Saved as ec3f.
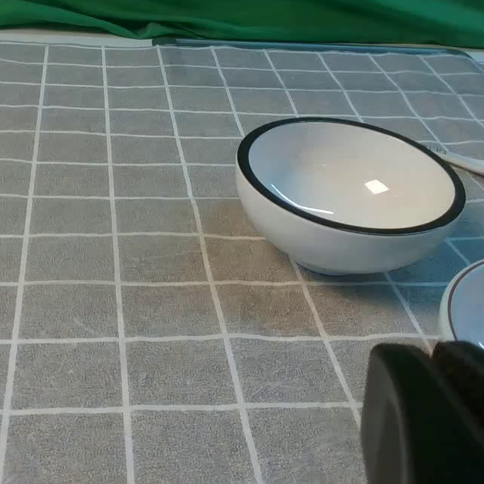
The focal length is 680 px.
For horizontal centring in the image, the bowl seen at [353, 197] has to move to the left.
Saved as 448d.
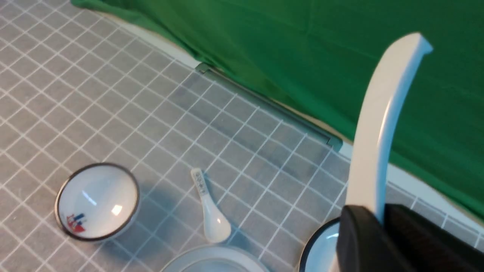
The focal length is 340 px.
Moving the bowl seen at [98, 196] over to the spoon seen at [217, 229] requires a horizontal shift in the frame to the right.
